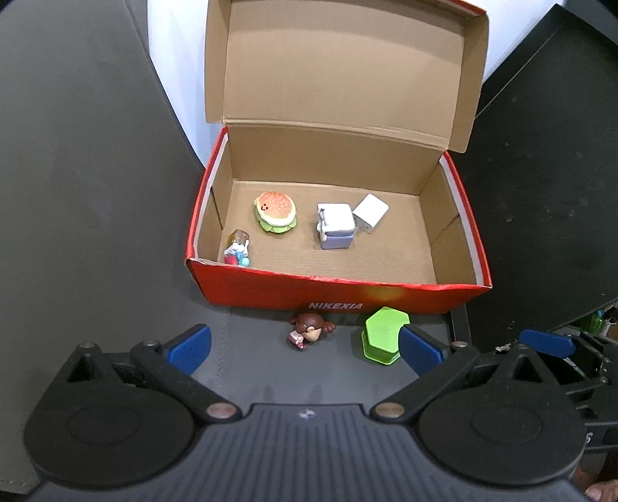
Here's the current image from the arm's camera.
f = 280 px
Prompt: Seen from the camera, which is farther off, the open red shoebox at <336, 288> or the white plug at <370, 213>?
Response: The white plug

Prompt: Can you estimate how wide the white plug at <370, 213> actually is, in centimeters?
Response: 3.7 centimeters

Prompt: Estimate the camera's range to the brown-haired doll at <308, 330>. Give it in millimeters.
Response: 287 millimeters

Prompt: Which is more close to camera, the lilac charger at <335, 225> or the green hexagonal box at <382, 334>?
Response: The green hexagonal box

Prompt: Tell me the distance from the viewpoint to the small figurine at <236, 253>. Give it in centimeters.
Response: 32.3 centimeters

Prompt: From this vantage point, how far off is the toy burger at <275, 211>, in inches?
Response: 14.0 inches

